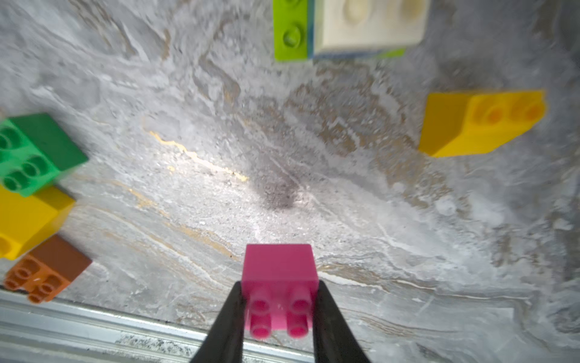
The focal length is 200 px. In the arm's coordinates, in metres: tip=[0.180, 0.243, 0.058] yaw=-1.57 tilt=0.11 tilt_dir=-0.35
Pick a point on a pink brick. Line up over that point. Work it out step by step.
Pink brick: pixel (278, 275)
Going straight down, the gripper lands at: (282, 293)
Error right in the picture ≈ -0.001 m
Error up in the picture ≈ 0.016 m
Picture right, in the arm's axes = (cos(yaw), sin(yaw)) = (cos(-1.57), sin(-1.57)) = (0.001, -1.000)
Picture up, in the arm's axes = (-sin(yaw), cos(yaw)) = (1.000, 0.001)
Move = error right × picture right + error up × picture up = -0.001 × (0.001, -1.000) + 0.016 × (1.000, 0.001) = (0.016, 0.001) m
Goal = tip + move = (0.180, 0.243) + (0.016, 0.001) = (0.196, 0.244) m
Length of the move = √(0.016² + 0.001²) = 0.016 m
Already lined up (within 0.02 m)? 0.016 < 0.02, so yes
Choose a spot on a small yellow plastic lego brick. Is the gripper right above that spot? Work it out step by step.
Small yellow plastic lego brick: pixel (472, 122)
Going straight down, the gripper lands at: (282, 293)
Error right in the picture ≈ 0.088 m
Error up in the picture ≈ 0.070 m
Picture right, in the arm's axes = (cos(yaw), sin(yaw)) = (cos(-1.57), sin(-1.57)) = (0.001, -1.000)
Picture up, in the arm's axes = (-sin(yaw), cos(yaw)) = (1.000, 0.001)
Move = error right × picture right + error up × picture up = 0.088 × (0.001, -1.000) + 0.070 × (1.000, 0.001) = (0.070, -0.088) m
Goal = tip + move = (0.180, 0.243) + (0.070, -0.088) = (0.250, 0.155) m
Length of the move = √(0.070² + (-0.088)²) = 0.112 m
Lined up (within 0.02 m)? 0.112 ≥ 0.02, so no
